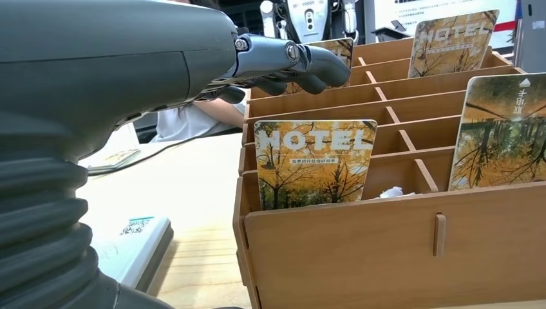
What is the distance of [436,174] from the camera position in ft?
0.491

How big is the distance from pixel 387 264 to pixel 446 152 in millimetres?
66

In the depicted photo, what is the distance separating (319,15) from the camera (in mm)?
1879

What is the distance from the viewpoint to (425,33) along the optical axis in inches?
7.31

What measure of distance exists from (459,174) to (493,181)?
20 millimetres

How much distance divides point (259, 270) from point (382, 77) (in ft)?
0.555

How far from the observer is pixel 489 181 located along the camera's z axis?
0.149 meters

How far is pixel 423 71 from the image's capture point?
203mm

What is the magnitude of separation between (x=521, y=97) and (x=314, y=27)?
6.444ft

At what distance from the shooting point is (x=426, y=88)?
198 millimetres

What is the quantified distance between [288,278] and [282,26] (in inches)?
81.56

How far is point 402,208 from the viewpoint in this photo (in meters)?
0.129

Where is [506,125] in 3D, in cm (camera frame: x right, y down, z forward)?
(11.7, -1.4, 13.8)

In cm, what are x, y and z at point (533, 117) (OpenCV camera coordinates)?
(12.8, -1.7, 13.6)

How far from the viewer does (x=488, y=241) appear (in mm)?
134

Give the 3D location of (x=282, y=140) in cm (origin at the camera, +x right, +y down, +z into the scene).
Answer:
(0.4, -0.5, 12.2)

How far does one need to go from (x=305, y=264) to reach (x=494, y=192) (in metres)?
0.094

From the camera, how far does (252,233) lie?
13.6 cm
